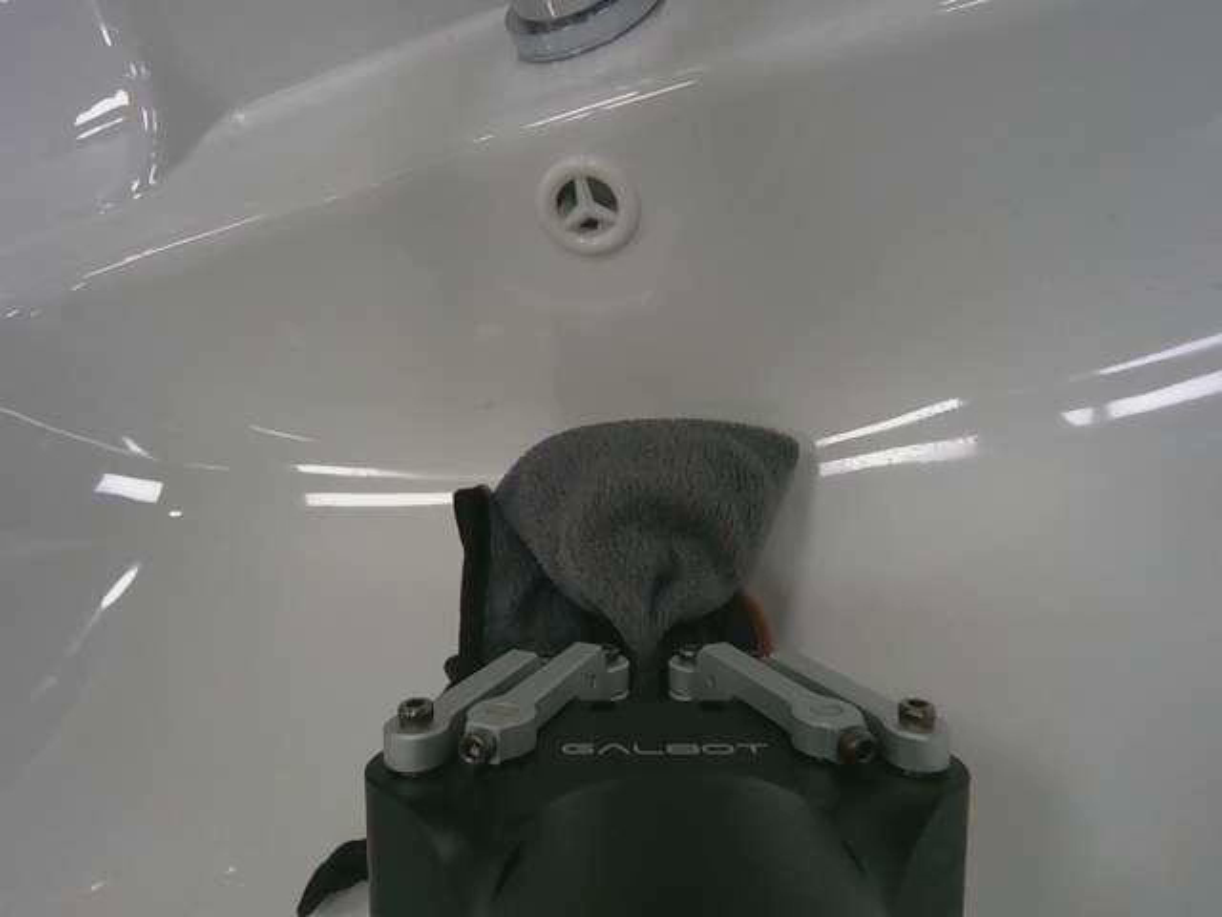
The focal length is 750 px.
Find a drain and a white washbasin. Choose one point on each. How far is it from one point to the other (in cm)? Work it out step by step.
Drain: at (587, 201), depth: about 20.4 cm
White washbasin: at (923, 249), depth: about 19.2 cm
Difference in the image plane: about 8.9 cm
Depth difference = 20.4 - 19.2 = 1.2 cm
Straight-line distance = sqrt(difference in the image plane^2 + depth difference^2) = sqrt(8.9^2 + 1.2^2) = 9.0 cm
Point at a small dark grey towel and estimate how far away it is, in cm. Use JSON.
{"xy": [634, 524], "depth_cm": 17.5}
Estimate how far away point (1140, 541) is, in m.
0.19
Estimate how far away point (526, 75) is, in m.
0.22
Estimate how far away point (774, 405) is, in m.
0.23
